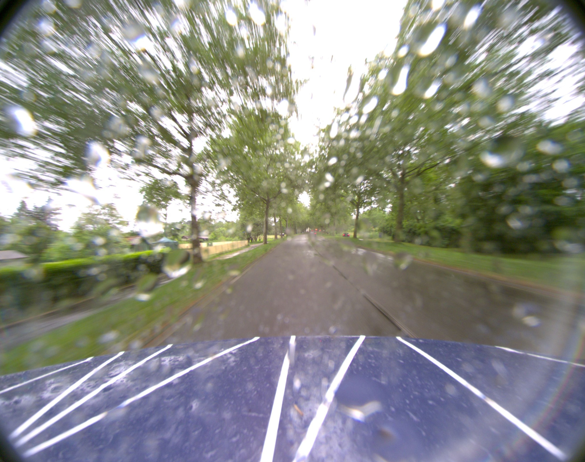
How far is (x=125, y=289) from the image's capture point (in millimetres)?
11728

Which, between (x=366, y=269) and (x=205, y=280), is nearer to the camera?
(x=205, y=280)

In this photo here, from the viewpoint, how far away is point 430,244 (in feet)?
91.9

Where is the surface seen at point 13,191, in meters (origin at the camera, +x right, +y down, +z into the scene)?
(-11.90, -1.79, 8.74)

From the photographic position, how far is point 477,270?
6.57m

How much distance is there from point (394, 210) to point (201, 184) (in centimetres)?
3873

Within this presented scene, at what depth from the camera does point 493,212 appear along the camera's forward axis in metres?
17.2

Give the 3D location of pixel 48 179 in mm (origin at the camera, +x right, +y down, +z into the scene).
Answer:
(-9770, -2157, 8182)

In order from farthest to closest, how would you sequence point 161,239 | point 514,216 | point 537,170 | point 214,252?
point 161,239
point 214,252
point 514,216
point 537,170

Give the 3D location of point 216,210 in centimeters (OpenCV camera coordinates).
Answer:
(-534, -160, 1412)

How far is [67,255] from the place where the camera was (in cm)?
2236

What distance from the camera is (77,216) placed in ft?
81.3

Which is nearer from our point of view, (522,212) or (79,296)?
(79,296)

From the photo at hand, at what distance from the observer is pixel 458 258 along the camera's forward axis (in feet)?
28.6

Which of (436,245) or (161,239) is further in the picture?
(161,239)

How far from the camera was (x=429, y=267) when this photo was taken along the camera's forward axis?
27.6 feet

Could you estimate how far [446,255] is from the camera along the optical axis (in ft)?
31.4

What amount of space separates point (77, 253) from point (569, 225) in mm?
44562

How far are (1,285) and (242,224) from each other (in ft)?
156

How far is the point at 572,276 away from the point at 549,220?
14.7 metres

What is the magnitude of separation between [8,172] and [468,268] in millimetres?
17816

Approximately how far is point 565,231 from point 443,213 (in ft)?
44.5

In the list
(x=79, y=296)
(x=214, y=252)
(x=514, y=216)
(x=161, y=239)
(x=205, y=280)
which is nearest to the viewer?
(x=205, y=280)
